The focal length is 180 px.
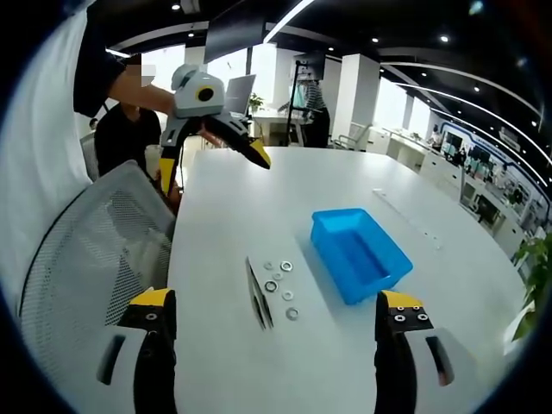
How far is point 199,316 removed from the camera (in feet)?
0.63

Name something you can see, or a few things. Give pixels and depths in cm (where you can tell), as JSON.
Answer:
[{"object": "container", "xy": [360, 254], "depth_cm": 31.0}, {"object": "mesh chair", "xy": [96, 250]}]

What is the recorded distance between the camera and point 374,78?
2.93m

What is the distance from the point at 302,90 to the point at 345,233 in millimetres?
1900

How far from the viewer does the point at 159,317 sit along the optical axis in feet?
0.21

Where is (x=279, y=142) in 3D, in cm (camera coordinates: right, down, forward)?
(3.9, -111.7, 278.4)

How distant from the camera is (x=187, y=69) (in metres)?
0.18

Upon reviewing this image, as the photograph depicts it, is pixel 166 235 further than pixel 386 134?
No

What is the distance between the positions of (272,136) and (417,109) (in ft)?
16.03

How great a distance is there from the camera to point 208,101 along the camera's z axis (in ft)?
0.71

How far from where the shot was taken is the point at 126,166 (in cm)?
22.9

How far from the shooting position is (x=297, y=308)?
0.724ft

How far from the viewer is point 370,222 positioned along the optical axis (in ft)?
1.06

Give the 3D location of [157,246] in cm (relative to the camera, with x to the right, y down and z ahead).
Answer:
(-21.6, 6.1, 27.3)

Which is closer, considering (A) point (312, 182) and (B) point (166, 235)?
(B) point (166, 235)

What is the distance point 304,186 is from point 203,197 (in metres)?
0.28

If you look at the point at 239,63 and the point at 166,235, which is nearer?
the point at 166,235

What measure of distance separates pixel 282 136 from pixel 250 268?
2.79 m
